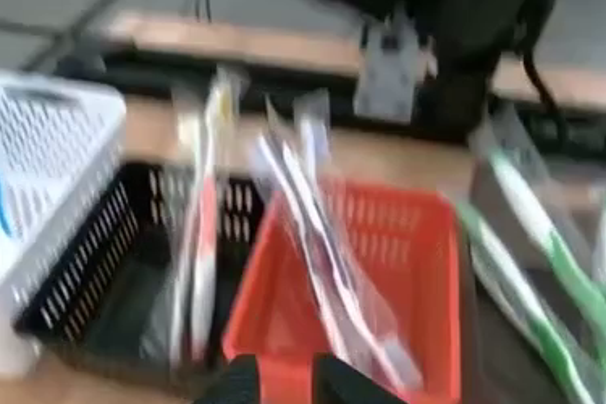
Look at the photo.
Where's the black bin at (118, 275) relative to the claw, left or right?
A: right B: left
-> B
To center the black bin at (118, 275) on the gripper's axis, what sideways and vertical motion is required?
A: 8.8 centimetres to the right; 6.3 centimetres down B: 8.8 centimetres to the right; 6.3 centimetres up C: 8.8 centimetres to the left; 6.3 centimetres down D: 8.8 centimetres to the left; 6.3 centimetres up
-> C
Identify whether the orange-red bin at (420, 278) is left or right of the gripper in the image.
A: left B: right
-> B
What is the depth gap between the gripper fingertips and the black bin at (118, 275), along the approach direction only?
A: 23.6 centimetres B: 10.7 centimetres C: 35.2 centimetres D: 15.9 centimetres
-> A
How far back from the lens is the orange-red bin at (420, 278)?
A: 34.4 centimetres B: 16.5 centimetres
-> A
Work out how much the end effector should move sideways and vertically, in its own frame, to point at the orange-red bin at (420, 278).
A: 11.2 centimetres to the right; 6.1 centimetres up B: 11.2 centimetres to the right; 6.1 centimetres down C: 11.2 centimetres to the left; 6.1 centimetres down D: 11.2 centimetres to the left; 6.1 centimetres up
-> B
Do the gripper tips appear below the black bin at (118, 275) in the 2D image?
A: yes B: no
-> A
